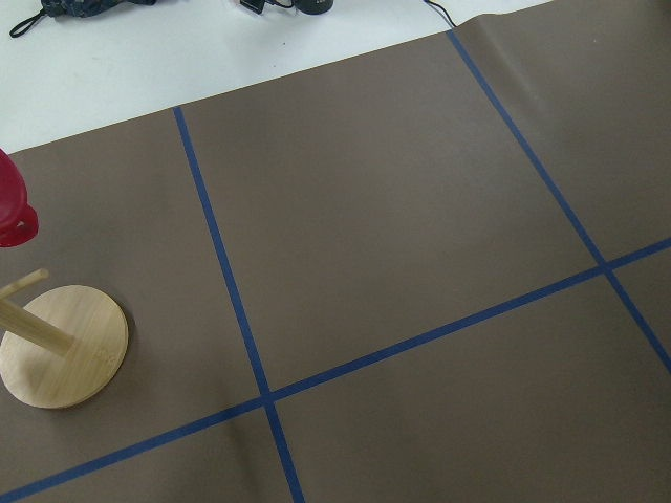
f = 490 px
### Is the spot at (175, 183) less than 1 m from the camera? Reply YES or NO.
YES.

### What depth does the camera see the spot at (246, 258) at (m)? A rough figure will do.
Maybe 0.55 m.

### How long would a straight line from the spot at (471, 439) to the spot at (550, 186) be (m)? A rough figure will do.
I get 0.32 m.

